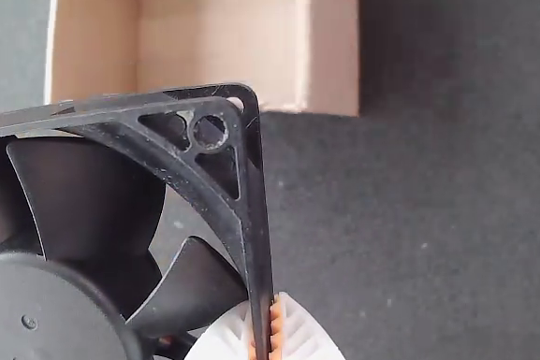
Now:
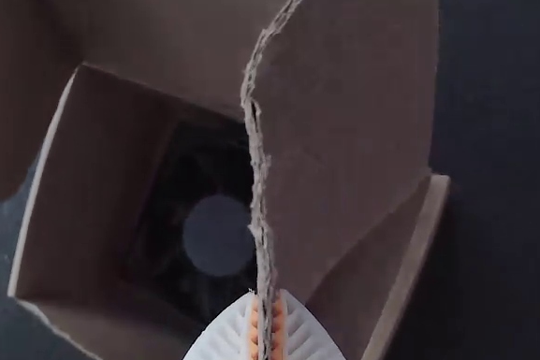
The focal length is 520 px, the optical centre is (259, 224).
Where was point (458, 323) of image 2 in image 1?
[421, 4]
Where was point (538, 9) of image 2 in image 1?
out of view
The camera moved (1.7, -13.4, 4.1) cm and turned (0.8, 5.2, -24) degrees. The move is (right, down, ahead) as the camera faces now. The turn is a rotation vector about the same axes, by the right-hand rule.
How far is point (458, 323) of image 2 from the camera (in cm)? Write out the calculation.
Match in image 1: (421, 4)
Lens distortion: too large to triangulate
Estimated depth: about 24.2 cm
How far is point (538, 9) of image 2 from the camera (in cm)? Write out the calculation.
Match in image 1: out of view, so can't triangulate
Estimated depth: about 22.6 cm
